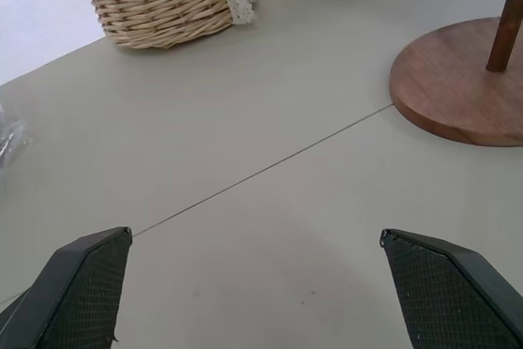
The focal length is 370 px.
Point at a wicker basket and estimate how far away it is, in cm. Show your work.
Position in the image: (141, 17)
Edge pixels: (98, 16), (231, 16)
Apparent span = 231 − 98 = 133 px
True span ≈ 14.8 cm
Distance = focal length × true span ÷ apparent span = 370 × 14.8 ÷ 133 = 41.2 cm
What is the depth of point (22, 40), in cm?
58.4
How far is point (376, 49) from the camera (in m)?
0.312
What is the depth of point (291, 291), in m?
0.189
